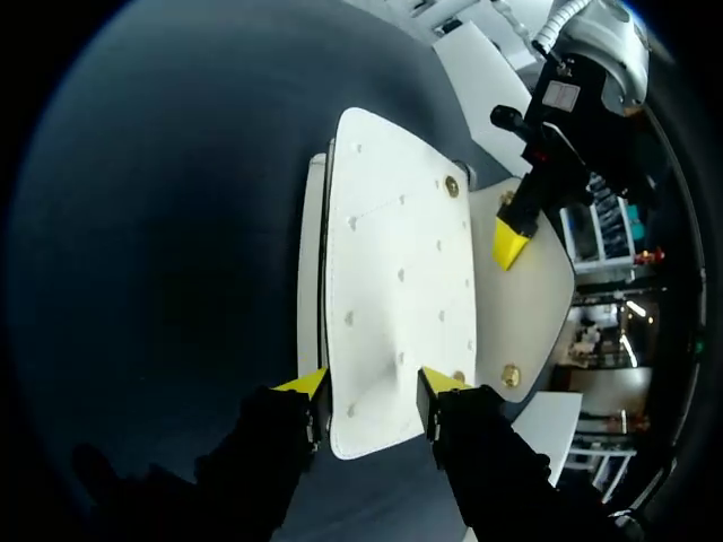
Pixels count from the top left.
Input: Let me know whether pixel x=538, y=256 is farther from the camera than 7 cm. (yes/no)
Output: yes
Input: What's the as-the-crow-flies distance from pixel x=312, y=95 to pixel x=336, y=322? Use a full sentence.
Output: A straight line from pixel x=312, y=95 to pixel x=336, y=322 would be 21.2 cm long.
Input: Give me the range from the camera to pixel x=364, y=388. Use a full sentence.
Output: Seen from the camera, pixel x=364, y=388 lies at a depth of 11.1 cm.
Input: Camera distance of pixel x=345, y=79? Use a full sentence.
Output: From the viewpoint of this photo, pixel x=345, y=79 is 19.9 cm away.
